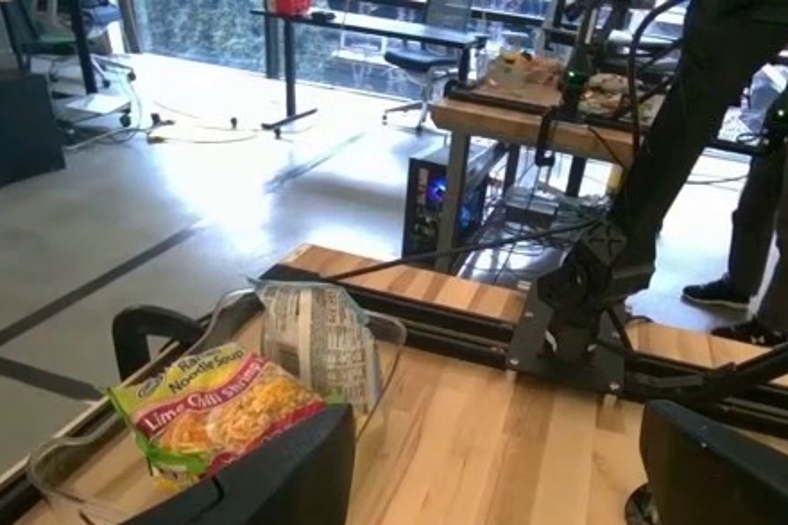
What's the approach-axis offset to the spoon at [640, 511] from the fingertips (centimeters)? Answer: 30.7 cm.
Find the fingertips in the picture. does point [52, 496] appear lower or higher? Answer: Lower.
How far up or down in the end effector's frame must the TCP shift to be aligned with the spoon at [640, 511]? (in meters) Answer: 0.254 m down.
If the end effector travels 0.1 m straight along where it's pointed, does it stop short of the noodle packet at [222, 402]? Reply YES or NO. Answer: YES.
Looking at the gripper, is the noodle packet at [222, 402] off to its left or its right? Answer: Left.
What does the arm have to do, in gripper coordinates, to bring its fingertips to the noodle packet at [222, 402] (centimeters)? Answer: 17.8 cm to the left / 13.6 cm down / 27.5 cm forward.
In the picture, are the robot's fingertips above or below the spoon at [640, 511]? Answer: Above.
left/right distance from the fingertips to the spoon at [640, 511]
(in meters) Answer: 0.144 m to the right.
